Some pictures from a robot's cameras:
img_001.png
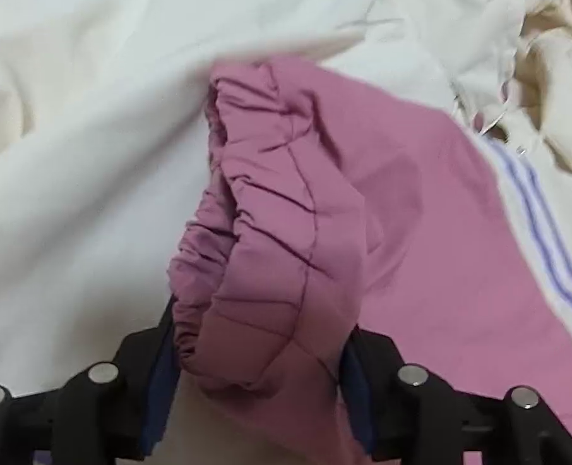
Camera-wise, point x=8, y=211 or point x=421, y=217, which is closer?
That would be point x=8, y=211.
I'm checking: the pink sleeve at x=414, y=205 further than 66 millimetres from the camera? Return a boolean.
True
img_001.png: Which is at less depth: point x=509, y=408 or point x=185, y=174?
Pretty sure it's point x=509, y=408.
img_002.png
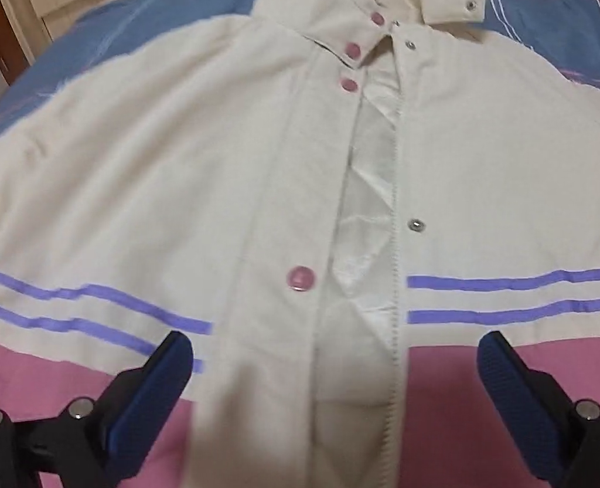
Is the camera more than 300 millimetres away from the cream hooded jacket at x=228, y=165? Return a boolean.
False
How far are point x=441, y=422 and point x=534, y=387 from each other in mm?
Just about 75 millimetres.
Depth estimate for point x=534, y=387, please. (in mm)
Looks like 72 millimetres.
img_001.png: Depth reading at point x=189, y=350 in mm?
Roughly 98 millimetres.
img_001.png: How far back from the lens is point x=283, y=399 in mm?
I'd say 99 millimetres.
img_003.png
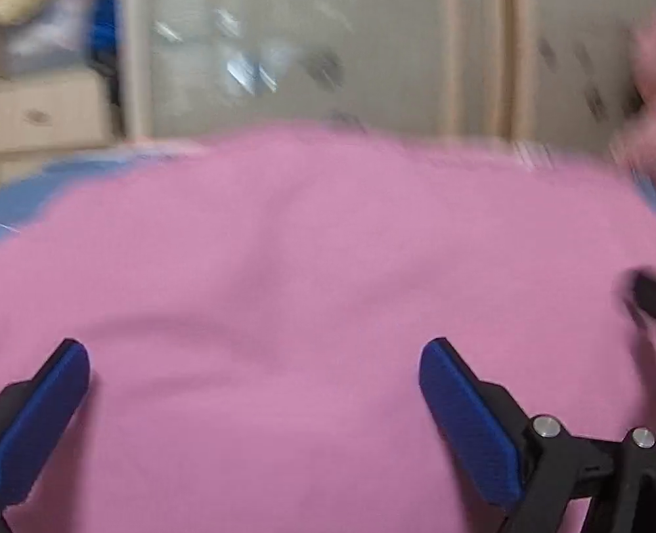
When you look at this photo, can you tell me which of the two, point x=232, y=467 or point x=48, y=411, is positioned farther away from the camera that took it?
Point x=232, y=467 is the farther one.
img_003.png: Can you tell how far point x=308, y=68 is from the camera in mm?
The camera is 811 millimetres from point x=308, y=68.
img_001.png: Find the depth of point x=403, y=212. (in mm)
It's about 139 millimetres away.
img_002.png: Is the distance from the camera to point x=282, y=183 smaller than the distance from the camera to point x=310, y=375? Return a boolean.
False
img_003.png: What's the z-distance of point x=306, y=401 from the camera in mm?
It's about 118 millimetres away.
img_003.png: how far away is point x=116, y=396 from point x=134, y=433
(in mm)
They're about 14 millimetres apart.
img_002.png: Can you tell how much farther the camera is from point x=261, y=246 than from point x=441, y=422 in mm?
My estimate is 62 millimetres.
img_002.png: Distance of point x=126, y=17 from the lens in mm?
It's roughly 467 millimetres from the lens.
